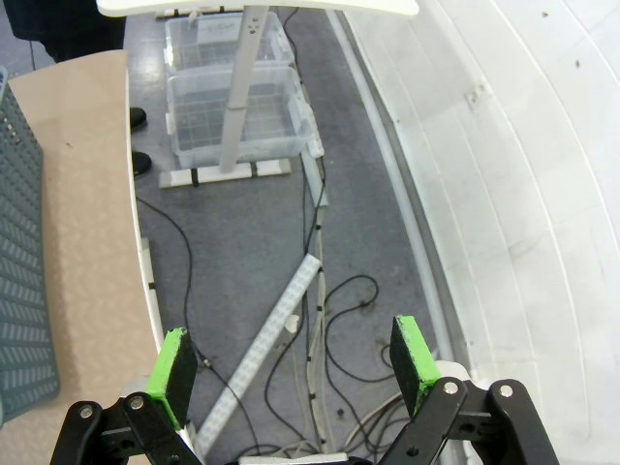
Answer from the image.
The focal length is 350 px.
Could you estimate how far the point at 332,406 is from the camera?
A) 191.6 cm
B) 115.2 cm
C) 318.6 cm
B) 115.2 cm
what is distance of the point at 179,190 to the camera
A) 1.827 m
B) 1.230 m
B) 1.230 m
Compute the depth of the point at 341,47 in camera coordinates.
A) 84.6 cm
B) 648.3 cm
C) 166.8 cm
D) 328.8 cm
C) 166.8 cm
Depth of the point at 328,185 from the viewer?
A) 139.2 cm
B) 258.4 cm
A) 139.2 cm
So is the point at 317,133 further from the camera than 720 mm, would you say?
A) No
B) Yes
B) Yes
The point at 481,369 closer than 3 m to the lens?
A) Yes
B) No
A) Yes
